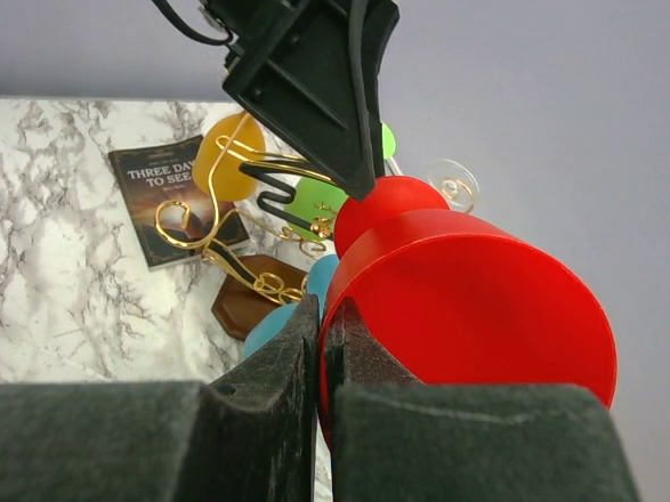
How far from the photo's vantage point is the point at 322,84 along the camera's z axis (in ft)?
0.713

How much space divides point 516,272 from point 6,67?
0.824 m

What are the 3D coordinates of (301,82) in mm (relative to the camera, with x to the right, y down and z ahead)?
(-16, -82, 217)

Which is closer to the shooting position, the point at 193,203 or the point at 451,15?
the point at 193,203

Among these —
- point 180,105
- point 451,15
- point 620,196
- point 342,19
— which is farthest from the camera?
point 180,105

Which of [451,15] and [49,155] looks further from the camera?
[451,15]

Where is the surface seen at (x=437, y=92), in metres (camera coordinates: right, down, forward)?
(0.185, -0.284, 0.799)

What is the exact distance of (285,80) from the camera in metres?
0.215

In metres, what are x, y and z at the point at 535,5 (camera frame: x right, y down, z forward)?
(0.280, -0.343, 0.611)

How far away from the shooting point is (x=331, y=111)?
0.219 metres

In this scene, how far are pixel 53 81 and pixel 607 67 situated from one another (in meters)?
0.816

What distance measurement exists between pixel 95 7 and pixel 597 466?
81.5cm

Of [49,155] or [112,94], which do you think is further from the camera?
[112,94]

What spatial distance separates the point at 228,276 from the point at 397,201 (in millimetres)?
441

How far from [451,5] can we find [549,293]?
75.0 cm

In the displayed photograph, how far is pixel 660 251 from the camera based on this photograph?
519mm

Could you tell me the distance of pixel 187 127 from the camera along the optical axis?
2.538 feet

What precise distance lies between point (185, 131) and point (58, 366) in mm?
422

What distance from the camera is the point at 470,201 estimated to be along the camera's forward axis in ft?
1.726

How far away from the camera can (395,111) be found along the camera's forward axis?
90.8 cm

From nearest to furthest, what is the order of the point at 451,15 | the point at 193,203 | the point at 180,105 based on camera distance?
the point at 193,203
the point at 451,15
the point at 180,105

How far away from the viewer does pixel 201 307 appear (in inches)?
24.21

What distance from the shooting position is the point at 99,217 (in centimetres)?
63.1
